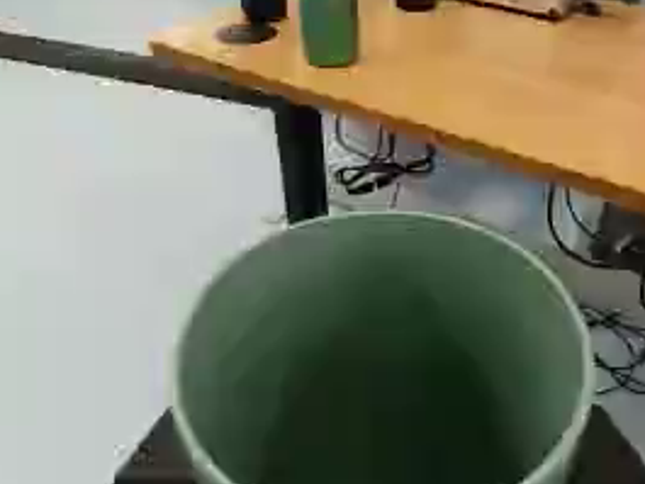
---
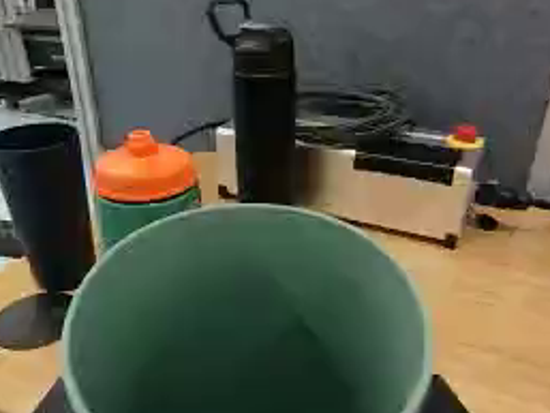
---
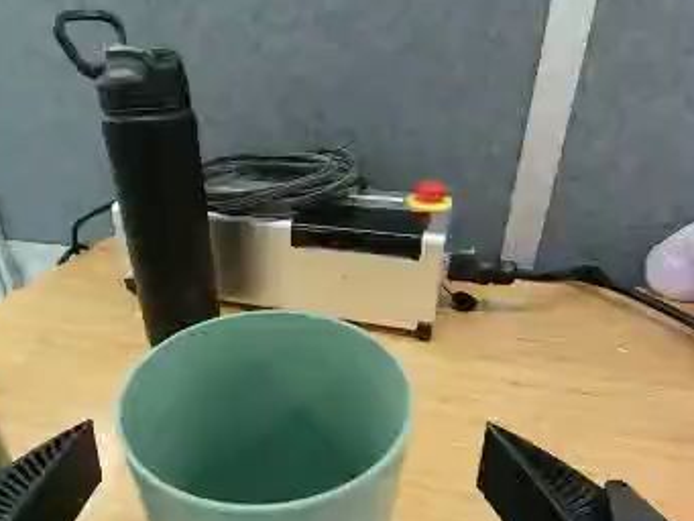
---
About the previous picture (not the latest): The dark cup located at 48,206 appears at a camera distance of 464 mm.
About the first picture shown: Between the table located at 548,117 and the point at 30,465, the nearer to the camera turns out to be the table located at 548,117.
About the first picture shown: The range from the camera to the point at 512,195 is 1577 mm.
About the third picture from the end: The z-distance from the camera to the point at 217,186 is 1774 mm.
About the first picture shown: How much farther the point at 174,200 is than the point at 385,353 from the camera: 1579 mm.
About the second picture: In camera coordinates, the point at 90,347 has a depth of 109 mm.
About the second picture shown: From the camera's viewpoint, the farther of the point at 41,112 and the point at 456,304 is the point at 41,112.
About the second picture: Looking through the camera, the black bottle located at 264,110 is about 562 mm away.
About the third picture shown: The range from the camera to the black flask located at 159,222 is 374 mm.
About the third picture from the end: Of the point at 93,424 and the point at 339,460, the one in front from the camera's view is the point at 339,460.
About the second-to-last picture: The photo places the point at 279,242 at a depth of 131 mm.
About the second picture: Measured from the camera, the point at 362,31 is 776 mm away.
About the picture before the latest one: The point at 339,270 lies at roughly 126 mm from the camera.
